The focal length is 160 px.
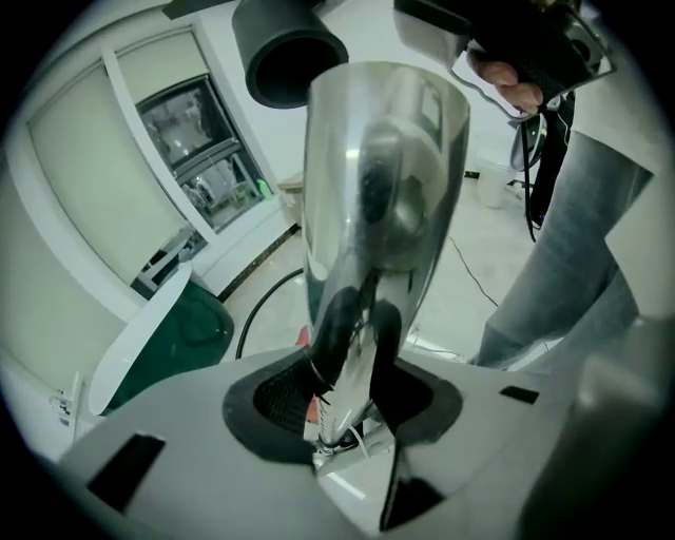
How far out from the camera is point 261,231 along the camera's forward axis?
4.548 ft

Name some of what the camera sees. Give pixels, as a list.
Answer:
- shiny chrome vacuum wand (385, 179)

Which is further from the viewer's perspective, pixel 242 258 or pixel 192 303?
pixel 242 258

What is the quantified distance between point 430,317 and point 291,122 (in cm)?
196.9

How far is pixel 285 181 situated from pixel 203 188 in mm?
757

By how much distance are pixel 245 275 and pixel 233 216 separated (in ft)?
1.984

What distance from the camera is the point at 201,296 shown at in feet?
2.641

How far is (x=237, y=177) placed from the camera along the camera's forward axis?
4.227ft

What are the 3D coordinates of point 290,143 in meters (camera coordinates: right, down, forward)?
(-0.481, -1.199, 1.292)

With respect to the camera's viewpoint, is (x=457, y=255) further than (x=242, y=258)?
No

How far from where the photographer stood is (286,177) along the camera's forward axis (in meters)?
1.394

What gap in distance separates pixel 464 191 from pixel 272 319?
208.4cm

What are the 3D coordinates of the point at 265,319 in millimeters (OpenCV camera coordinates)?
(-508, 356, 999)

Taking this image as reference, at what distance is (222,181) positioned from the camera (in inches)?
46.74

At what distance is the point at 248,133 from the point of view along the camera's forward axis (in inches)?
41.13

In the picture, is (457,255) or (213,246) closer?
(457,255)

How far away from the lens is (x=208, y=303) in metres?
0.844

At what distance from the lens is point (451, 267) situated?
2.776ft
